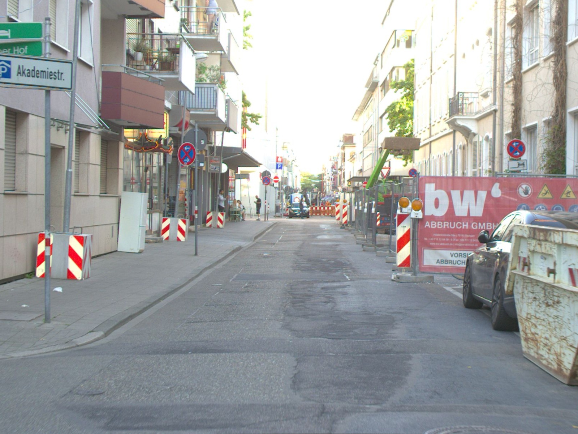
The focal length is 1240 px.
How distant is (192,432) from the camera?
8090mm

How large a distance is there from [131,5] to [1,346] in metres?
18.0

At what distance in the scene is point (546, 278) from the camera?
11.2 m

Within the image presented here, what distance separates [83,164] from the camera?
24754 mm

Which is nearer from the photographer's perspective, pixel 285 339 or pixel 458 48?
pixel 285 339

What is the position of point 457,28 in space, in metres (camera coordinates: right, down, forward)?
(8.60, -9.51, 62.84)

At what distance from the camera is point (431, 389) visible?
31.7 feet

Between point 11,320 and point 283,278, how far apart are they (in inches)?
386

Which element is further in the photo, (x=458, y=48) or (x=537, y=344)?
(x=458, y=48)

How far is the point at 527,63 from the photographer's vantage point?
40.3 m

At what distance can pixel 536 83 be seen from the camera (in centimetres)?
4004

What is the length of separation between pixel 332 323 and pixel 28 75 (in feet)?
15.1

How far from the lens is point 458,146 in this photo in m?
61.4

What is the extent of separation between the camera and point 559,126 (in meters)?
36.5

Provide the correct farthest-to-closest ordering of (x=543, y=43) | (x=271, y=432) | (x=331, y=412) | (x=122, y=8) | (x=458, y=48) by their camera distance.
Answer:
(x=458, y=48), (x=543, y=43), (x=122, y=8), (x=331, y=412), (x=271, y=432)

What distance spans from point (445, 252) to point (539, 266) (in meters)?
11.5

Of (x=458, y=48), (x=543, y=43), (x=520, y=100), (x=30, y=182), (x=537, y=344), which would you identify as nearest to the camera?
(x=537, y=344)

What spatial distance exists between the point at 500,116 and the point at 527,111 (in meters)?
6.67

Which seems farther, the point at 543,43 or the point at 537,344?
the point at 543,43

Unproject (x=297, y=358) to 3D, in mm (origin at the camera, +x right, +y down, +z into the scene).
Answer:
(77, 1312, 11596)

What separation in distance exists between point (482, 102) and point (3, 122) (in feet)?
118

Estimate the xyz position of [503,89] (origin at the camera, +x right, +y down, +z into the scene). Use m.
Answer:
(8.03, -4.74, 46.20)

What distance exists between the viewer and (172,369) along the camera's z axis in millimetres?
10804
